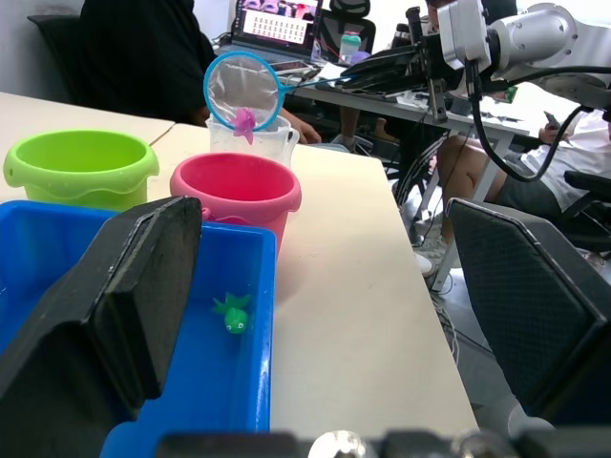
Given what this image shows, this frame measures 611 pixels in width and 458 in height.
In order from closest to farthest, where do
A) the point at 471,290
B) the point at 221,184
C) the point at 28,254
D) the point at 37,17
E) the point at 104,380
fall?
the point at 104,380, the point at 471,290, the point at 28,254, the point at 221,184, the point at 37,17

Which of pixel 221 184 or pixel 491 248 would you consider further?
pixel 221 184

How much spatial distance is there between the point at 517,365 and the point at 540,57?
14.77 inches

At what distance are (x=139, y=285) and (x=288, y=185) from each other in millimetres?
326

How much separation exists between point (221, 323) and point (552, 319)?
262mm

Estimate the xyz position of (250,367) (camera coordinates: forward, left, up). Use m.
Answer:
(0.197, 0.029, -0.075)

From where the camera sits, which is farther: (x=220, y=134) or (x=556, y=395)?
(x=220, y=134)

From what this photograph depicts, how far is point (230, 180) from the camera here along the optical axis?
0.406 m

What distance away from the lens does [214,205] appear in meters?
0.313

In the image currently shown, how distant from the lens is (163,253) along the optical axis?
0.070 m

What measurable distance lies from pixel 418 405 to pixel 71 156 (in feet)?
1.301

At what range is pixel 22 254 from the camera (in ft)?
0.920

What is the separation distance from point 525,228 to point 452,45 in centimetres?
31.4

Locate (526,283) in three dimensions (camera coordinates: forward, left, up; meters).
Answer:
(0.068, -0.040, -0.011)

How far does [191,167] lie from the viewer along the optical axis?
0.361 m

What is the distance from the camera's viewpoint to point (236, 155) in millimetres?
400

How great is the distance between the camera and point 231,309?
0.976 feet

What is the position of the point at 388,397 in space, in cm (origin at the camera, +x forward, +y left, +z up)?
(27.8, -6.2, -12.8)

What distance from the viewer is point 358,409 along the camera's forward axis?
263 millimetres

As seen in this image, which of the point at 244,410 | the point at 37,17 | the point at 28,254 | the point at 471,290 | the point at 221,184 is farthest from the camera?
the point at 37,17

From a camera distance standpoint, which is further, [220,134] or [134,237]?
[220,134]

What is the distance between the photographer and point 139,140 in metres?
0.379

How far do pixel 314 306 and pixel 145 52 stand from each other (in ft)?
2.721
